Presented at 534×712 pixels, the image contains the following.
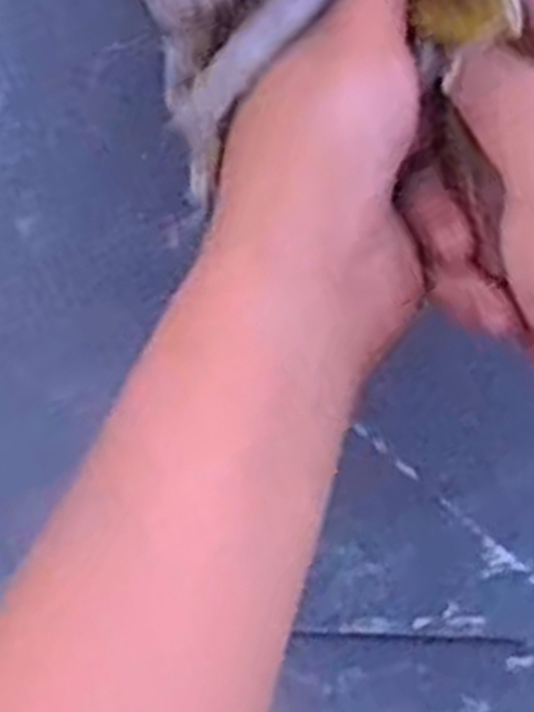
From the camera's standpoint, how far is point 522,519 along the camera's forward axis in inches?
20.73

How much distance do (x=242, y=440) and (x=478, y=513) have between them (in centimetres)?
25.7

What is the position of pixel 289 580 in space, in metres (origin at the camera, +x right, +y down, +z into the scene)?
(0.006, 0.054, 0.306)

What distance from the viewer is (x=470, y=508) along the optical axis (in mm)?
526

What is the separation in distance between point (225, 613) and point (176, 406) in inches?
1.91

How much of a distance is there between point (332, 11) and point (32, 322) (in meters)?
0.215

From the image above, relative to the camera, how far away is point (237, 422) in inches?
11.54

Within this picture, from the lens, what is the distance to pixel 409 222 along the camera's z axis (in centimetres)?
33.8

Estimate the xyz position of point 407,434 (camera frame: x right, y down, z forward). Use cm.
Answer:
(5.7, 3.1, 50.5)

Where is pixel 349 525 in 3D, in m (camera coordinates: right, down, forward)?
(0.035, 0.071, 0.534)

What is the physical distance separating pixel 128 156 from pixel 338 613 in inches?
9.08

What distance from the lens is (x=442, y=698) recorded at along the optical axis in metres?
0.578

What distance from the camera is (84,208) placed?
0.453 metres

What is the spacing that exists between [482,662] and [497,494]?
92 mm

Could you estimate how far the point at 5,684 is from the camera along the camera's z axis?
27.6 cm

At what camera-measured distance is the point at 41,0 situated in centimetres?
41.6

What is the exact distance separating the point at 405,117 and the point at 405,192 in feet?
0.099

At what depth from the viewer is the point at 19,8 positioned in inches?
16.42
